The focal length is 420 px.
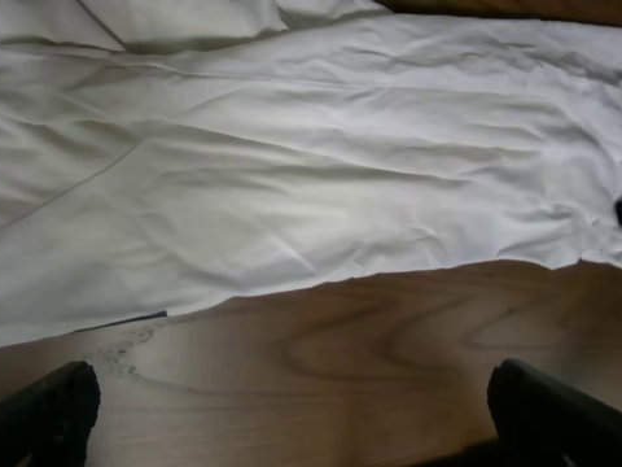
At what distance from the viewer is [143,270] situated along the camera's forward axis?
9.34 inches

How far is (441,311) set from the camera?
1.205 feet

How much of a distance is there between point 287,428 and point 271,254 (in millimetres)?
162

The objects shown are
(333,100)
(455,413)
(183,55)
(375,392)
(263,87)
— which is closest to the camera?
(183,55)

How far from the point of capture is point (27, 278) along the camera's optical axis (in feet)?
0.69

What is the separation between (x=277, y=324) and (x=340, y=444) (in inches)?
6.14

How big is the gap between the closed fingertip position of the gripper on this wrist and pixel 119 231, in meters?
0.17

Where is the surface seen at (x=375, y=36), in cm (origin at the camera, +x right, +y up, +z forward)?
(3.7, 11.3, 24.4)

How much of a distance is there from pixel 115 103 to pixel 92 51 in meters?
0.02

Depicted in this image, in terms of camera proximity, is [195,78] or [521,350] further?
[521,350]

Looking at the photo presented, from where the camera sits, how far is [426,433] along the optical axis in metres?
0.43

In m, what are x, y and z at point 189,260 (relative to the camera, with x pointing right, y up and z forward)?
(-0.071, -0.016, 0.245)

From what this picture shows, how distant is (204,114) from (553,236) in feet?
1.06

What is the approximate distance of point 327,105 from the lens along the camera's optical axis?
0.812 ft

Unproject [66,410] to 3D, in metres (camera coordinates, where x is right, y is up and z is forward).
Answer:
(-0.049, -0.035, 0.081)

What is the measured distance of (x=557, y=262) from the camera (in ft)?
1.33

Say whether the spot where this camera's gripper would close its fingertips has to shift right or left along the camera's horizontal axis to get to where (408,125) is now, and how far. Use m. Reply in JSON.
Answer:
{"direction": "right", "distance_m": 0.067}

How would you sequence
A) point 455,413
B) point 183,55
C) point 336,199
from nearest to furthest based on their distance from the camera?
point 183,55
point 336,199
point 455,413

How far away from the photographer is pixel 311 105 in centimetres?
24.3

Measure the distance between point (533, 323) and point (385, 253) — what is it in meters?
0.23

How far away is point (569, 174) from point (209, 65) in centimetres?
30.4

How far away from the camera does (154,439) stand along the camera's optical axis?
0.29 metres

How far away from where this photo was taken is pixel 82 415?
0.09 metres

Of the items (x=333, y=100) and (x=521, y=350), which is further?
(x=521, y=350)

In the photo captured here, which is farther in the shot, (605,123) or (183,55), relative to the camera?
(605,123)

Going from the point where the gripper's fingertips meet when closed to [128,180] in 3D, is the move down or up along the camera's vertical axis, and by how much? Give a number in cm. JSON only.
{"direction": "up", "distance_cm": 6.2}

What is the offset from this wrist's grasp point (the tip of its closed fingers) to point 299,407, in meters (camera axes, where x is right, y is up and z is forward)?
(-0.004, -0.106, 0.241)
